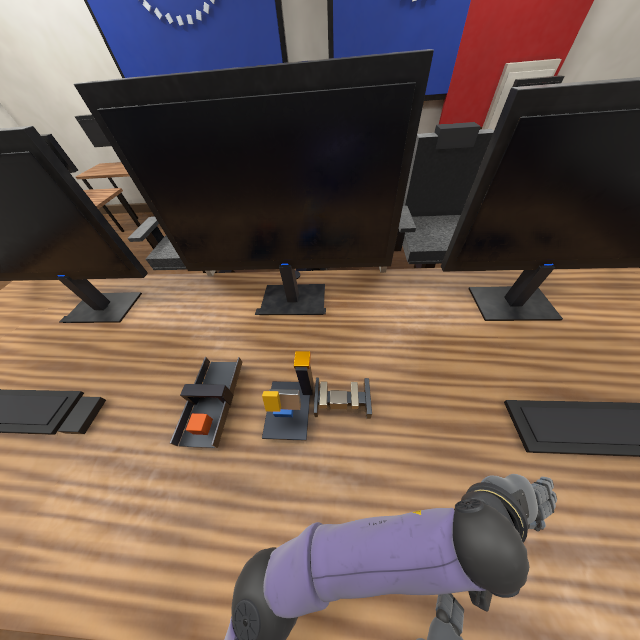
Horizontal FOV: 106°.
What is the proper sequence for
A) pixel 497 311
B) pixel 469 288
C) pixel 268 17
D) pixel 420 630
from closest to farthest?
pixel 420 630, pixel 497 311, pixel 469 288, pixel 268 17

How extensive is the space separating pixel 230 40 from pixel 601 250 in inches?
129.86

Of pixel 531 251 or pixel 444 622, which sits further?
pixel 531 251

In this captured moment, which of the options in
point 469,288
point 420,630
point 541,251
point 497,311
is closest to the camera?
point 420,630

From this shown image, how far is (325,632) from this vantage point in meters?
0.508

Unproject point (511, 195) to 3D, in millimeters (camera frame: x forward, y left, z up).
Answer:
(691, -555, 361)

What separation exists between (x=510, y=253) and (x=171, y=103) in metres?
1.114

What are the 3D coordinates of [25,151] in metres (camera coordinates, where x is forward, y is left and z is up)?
(0.671, 0.829, 0.474)

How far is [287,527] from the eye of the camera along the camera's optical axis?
622mm

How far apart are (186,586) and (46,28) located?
4.563m

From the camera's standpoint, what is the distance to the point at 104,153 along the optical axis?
10.293 ft

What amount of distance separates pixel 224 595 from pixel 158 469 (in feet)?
1.218

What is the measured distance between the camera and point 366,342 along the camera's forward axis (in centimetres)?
97.4

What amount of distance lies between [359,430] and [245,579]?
0.503 meters

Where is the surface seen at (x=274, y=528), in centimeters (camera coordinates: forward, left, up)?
(62.2, 11.9, -54.4)

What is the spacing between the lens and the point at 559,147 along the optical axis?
60.0 centimetres

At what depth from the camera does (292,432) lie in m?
0.740

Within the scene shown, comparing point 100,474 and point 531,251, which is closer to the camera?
point 100,474

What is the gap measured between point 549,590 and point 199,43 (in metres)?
3.997

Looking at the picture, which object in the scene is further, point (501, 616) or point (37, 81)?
point (37, 81)

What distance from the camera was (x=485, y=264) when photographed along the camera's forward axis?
2.901 ft

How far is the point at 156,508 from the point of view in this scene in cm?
66.6

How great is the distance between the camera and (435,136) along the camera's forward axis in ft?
5.029
